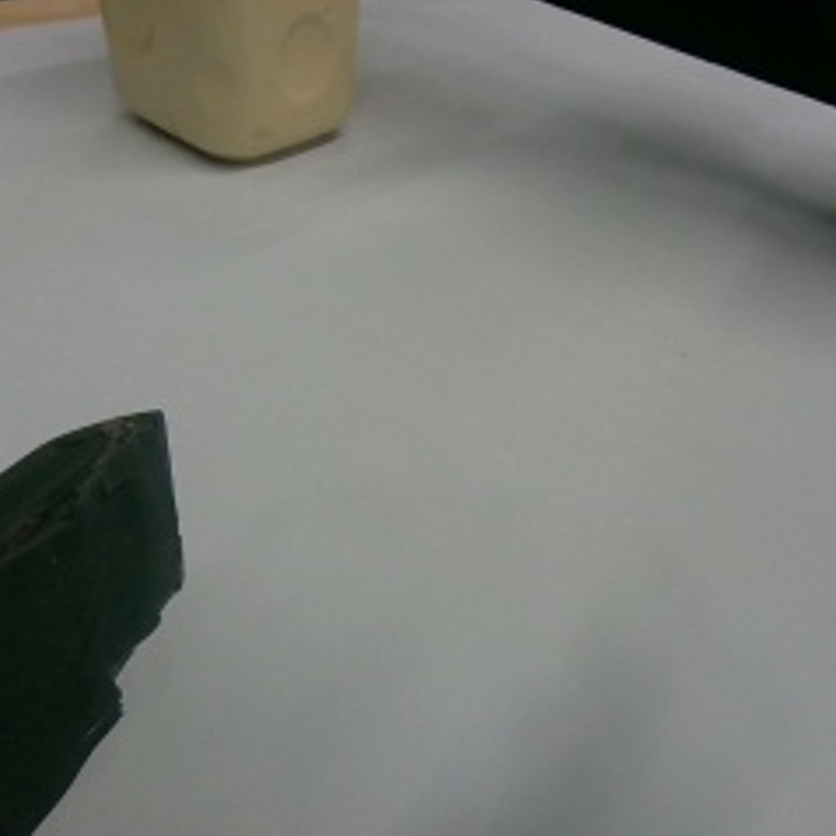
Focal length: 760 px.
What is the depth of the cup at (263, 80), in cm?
31.2
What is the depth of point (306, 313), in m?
0.254
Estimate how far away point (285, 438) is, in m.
0.210
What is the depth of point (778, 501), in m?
0.227
